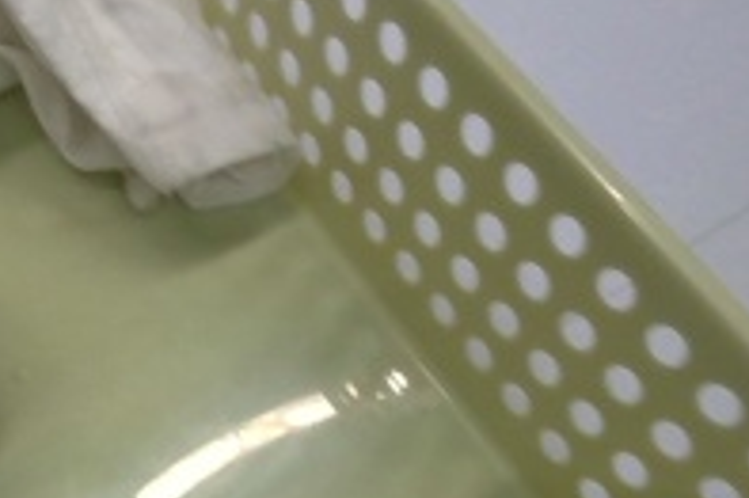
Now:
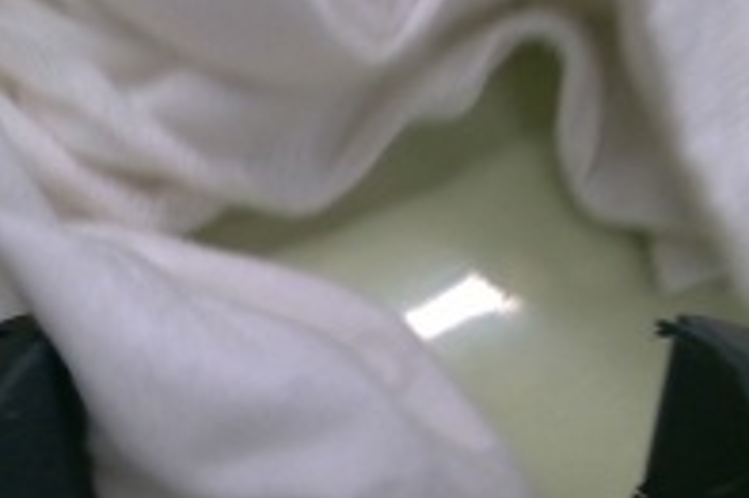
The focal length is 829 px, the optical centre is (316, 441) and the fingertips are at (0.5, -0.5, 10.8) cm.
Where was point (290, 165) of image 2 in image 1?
out of view
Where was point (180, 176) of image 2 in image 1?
out of view
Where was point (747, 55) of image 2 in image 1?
[100, 40]
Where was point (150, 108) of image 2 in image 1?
out of view
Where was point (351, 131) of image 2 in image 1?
out of view
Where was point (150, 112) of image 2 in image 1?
out of view
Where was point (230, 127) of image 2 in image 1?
out of view
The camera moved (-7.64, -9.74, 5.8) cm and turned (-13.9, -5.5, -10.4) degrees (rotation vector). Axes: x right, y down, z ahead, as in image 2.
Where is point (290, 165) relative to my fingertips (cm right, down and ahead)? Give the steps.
Same point in image 1: out of view, so can't triangulate
Depth by eye ≈ 13.8 cm
Right of the camera = (x - centre x) · depth / focal length = (290 - 316) · 13.8 / 829 = -0.4 cm
Down from the camera = (y - centre y) · depth / focal length = (165 - 441) · 13.8 / 829 = -4.6 cm
From the fingertips = (right, down, depth) - fingertips = (-0.4, -4.6, 13.8) - (0.5, -0.5, 10.8) = (-0.9, -4.1, 3.0) cm
If I closed now, would that point be between the fingertips? no
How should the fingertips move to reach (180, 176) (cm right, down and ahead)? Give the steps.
Same point in image 1: out of view, so can't triangulate
Depth by eye ≈ 12.7 cm
Right of the camera = (x - centre x) · depth / focal length = (180 - 316) · 12.7 / 829 = -2.1 cm
Down from the camera = (y - centre y) · depth / focal length = (176 - 441) · 12.7 / 829 = -4.1 cm
From the fingertips = (right, down, depth) - fingertips = (-2.1, -4.1, 12.7) - (0.5, -0.5, 10.8) = (-2.6, -3.6, 1.9) cm
If I closed now, would that point be between the fingertips? no
